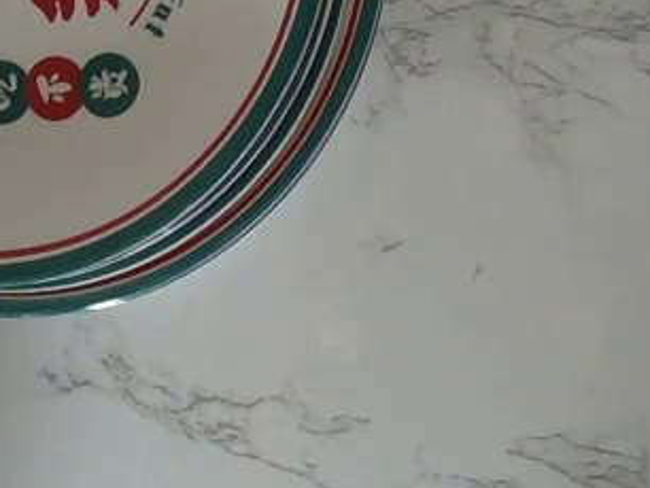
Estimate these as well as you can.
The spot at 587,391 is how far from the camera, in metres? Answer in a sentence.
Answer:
Seen from the camera, the spot at 587,391 lies at a depth of 0.227m.
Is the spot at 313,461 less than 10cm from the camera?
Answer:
No
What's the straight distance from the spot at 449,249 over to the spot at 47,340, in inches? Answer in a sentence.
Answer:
The distance of the spot at 449,249 from the spot at 47,340 is about 4.8in.
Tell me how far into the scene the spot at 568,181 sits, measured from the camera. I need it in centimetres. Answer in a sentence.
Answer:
The range from the camera to the spot at 568,181 is 22.5cm.
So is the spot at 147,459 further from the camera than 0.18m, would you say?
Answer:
Yes
